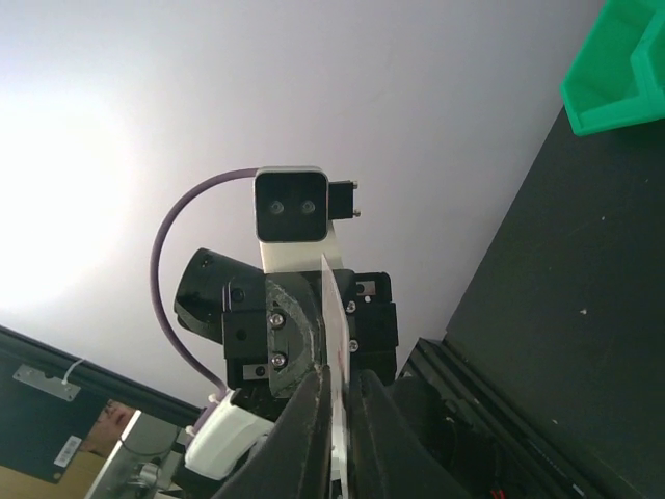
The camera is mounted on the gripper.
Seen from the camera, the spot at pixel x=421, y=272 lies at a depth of 0.72 metres.
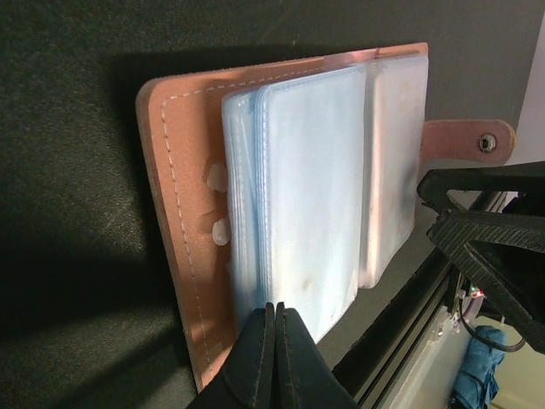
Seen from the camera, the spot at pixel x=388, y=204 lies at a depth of 0.15 metres.
